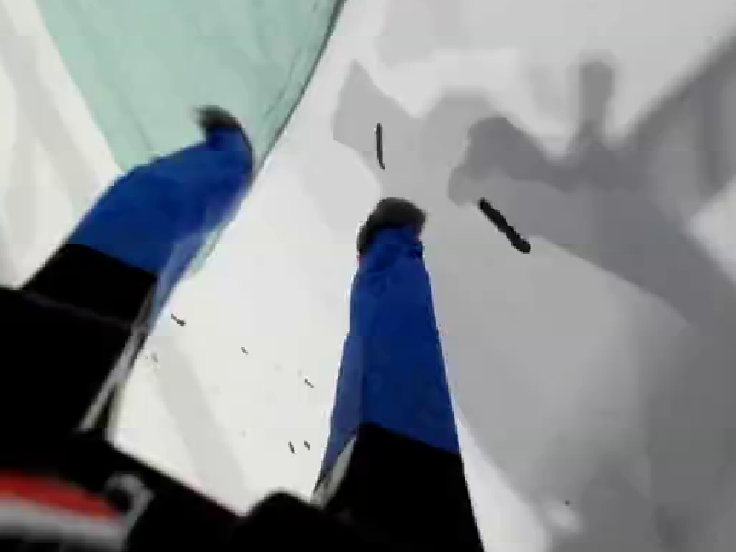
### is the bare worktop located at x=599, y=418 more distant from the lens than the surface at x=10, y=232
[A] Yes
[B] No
[B]

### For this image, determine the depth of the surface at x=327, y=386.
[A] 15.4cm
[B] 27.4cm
[B]

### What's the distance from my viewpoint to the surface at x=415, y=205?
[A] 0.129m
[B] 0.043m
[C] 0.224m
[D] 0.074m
[C]

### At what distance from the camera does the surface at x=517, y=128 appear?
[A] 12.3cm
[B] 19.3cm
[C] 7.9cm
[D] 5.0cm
[B]

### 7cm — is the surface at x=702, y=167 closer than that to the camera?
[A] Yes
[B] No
[B]

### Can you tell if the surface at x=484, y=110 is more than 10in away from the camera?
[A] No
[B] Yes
[A]

